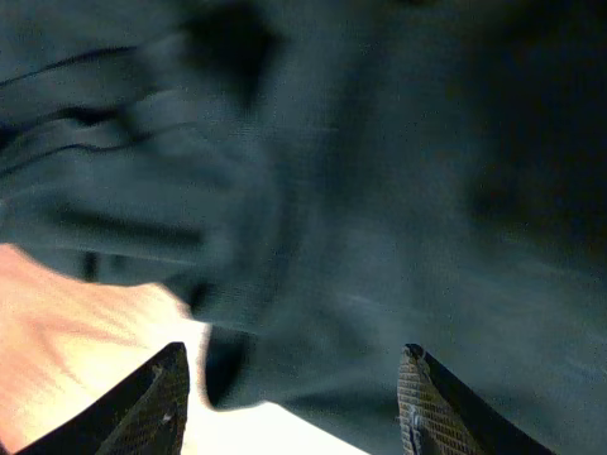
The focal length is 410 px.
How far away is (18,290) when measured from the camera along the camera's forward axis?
281 millimetres

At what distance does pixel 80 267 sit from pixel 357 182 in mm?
139

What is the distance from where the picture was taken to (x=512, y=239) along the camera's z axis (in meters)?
0.130

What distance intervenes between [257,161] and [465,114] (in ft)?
0.229

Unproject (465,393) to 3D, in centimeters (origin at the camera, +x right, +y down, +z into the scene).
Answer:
(2.8, 2.9, 7.1)

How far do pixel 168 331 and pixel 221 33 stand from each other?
0.553 feet

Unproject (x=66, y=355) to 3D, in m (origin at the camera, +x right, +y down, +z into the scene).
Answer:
(-0.167, 0.090, 0.283)

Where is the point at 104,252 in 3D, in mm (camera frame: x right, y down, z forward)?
(-85, 10, 172)

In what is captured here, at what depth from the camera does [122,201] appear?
164 mm

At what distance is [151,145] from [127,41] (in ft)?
0.127

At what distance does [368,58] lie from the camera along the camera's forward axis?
0.420 feet

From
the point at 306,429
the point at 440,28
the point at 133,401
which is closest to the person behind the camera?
the point at 133,401

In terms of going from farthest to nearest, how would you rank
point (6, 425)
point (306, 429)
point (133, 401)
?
1. point (6, 425)
2. point (306, 429)
3. point (133, 401)

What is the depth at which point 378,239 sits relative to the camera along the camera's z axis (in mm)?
145

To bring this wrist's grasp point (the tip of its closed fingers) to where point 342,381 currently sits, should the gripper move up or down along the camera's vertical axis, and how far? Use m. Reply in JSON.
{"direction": "down", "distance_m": 0.030}

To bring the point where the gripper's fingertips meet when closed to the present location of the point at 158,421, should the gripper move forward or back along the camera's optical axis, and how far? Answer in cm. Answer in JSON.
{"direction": "back", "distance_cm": 2.0}

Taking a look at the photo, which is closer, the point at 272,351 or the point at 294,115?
the point at 294,115

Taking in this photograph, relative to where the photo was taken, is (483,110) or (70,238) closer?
(483,110)

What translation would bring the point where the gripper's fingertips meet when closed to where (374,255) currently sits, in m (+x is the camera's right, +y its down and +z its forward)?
(0.028, -0.024, 0.052)

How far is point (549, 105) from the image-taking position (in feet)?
0.394

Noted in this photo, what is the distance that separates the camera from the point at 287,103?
13.7 centimetres

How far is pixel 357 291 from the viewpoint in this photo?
153 millimetres

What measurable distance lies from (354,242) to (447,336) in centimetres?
4.9

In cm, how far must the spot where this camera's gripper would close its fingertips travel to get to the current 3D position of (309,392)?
9.1

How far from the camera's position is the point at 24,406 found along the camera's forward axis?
32.5 centimetres

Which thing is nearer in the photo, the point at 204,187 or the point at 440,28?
the point at 440,28
